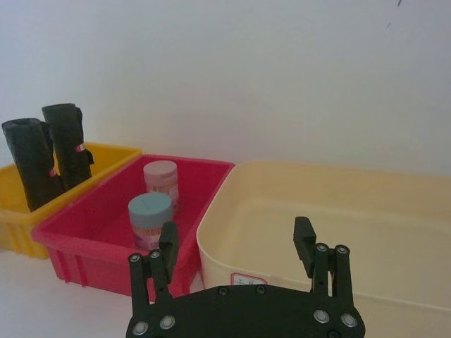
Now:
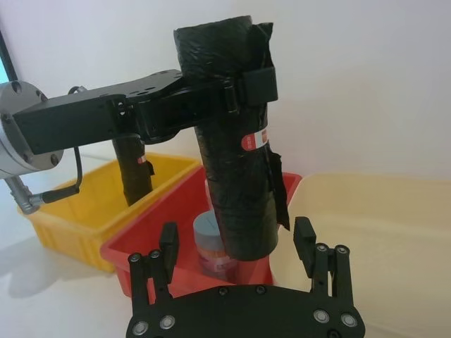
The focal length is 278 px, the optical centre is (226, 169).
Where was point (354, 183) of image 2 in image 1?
[280, 170]
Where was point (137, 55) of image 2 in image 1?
[76, 42]
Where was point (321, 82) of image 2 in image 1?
[254, 79]
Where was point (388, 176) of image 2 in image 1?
[308, 164]
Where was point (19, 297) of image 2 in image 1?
out of view
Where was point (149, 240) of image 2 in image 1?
[85, 224]
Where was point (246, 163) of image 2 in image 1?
moved
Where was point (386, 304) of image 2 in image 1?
[299, 271]
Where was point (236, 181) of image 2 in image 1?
moved
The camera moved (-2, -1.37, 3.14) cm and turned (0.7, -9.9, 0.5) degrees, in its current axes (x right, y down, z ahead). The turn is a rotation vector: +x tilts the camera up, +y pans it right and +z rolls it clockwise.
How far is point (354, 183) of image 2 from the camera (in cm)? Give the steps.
Match in image 1: (280, 170)
Lens distortion: small
Without the rotation = (280, 170) rotated by (-0.7, 9.9, -0.5) degrees = (332, 173)
Parallax in x = 332 - 354 = -22 px
Pixels from centre = 332 - 226 = 106 px
Depth = (focal length * move right - pixels from centre * move ahead) / parallax = (278 * (-2) - 106 * 3.14) / (-22) = (-556 - 332.84) / (-22) = -888.84 / (-22) = 40.4 cm
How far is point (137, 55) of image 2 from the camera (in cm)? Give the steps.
Match in image 1: (76, 42)
Lens distortion: small
Without the rotation = (76, 42) rotated by (-0.7, 9.9, -0.5) degrees = (133, 56)
Parallax in x = 133 - 137 = -4 px, too small to triangulate
Depth by eye ~ 54.2 cm
